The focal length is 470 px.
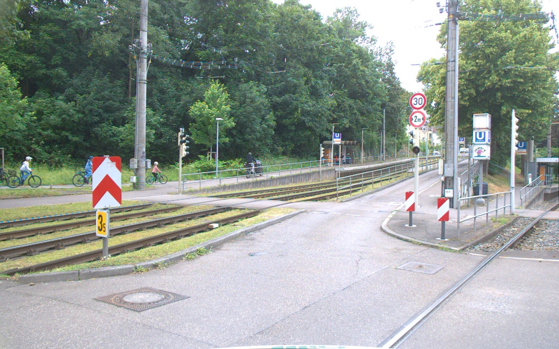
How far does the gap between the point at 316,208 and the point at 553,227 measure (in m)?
8.43

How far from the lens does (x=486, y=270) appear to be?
7646 mm

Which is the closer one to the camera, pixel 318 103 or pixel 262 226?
pixel 262 226

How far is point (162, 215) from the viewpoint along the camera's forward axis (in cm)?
1599

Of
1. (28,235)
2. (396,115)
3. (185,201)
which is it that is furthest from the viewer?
(396,115)

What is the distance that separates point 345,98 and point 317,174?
56.5 ft

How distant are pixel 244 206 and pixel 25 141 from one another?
2668 centimetres

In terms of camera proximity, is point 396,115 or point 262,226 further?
point 396,115

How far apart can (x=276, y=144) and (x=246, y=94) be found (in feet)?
25.6

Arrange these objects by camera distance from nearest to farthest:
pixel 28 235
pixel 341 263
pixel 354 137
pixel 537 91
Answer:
pixel 341 263, pixel 28 235, pixel 537 91, pixel 354 137

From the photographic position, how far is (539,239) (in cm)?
1322

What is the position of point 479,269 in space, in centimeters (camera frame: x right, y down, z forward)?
(320, 153, 772)

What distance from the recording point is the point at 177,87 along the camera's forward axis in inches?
1596

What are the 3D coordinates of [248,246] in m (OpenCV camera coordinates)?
(-0.71, 1.44, 9.50)

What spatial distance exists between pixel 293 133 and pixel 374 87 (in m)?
23.1

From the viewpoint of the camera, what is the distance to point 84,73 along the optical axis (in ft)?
126

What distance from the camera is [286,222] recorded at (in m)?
13.7

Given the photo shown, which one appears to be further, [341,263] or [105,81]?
[105,81]

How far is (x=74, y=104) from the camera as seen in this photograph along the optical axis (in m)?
36.3

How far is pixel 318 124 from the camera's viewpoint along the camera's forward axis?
5114 centimetres

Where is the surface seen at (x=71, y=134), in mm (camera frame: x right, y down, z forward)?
(-16883, -2842, 37325)

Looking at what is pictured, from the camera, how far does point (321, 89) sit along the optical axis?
5379 cm

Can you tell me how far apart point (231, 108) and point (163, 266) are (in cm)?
3576
